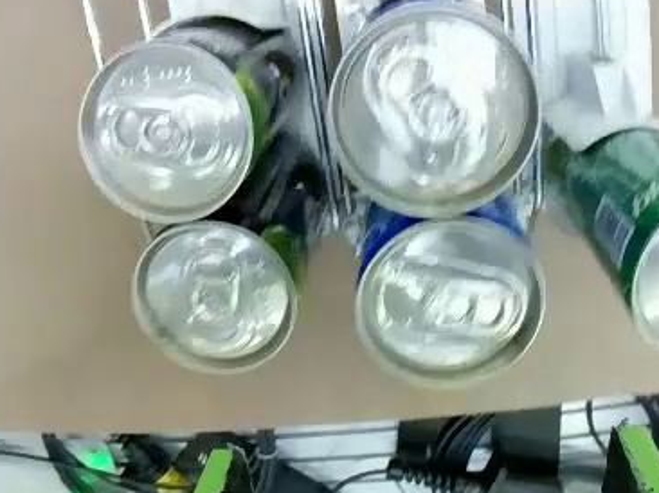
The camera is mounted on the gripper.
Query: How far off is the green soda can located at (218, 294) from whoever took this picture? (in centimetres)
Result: 19.5 cm
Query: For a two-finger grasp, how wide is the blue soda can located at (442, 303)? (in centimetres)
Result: 5.0 cm
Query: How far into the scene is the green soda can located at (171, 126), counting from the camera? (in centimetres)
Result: 17.3 cm
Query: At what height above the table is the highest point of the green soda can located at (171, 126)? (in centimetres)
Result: 12.5 cm
